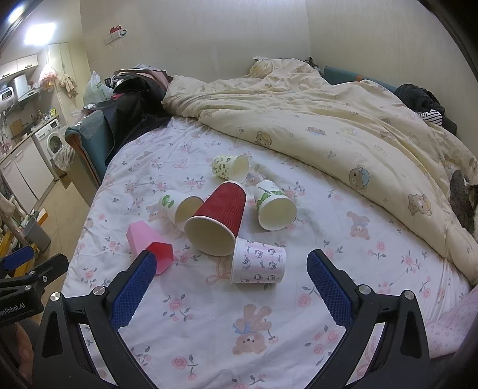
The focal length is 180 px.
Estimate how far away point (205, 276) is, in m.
0.274
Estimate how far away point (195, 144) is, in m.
0.596
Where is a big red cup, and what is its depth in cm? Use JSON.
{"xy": [211, 230], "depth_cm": 27.1}
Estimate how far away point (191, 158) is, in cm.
53.7
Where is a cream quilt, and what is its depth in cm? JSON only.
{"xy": [354, 131], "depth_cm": 43.5}
